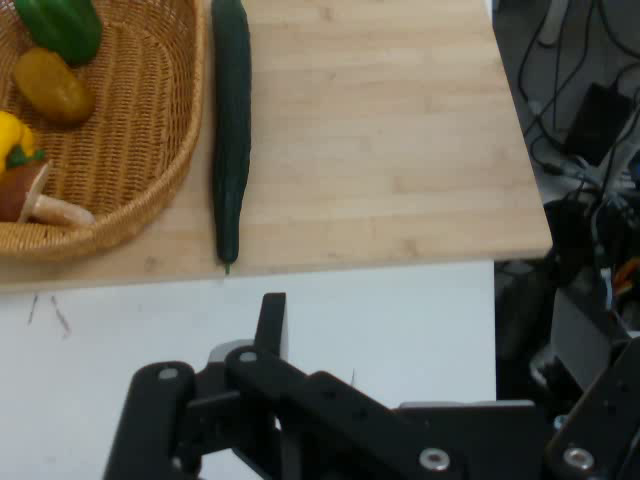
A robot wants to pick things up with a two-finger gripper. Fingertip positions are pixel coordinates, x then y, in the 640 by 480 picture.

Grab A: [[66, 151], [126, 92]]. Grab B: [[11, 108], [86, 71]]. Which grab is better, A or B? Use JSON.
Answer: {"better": "B", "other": "misses"}

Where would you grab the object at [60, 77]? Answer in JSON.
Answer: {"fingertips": [[22, 116], [85, 76]]}

